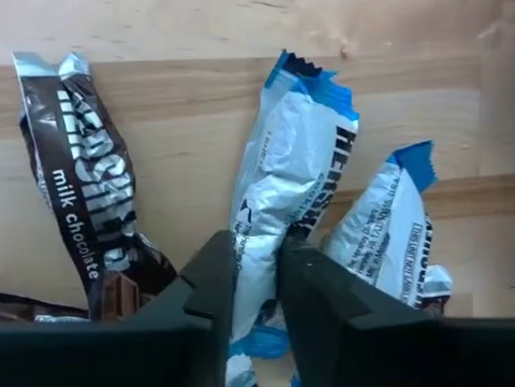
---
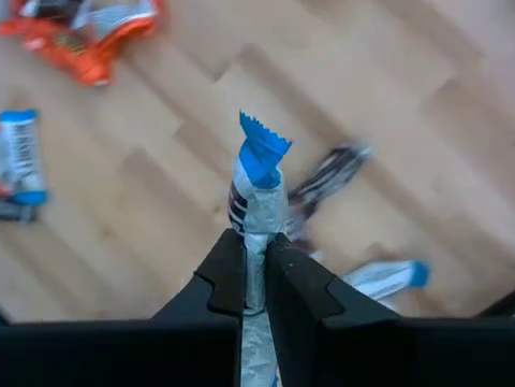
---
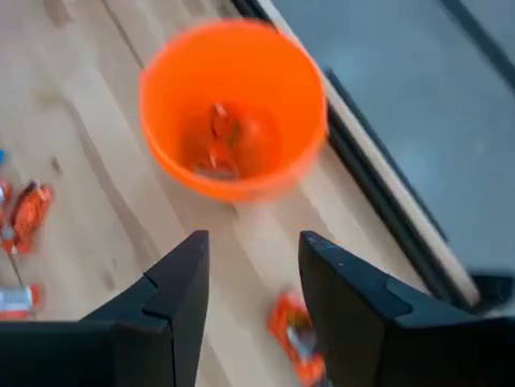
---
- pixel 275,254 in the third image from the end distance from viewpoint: 0.095 m
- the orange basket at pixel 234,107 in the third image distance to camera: 0.382 m
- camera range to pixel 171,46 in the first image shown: 0.100 m
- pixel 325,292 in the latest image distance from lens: 0.085 m
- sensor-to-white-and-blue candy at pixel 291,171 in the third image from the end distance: 0.093 m
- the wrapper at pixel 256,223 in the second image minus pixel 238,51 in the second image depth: -0.178 m
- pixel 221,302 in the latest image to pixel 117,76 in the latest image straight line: 0.283 m
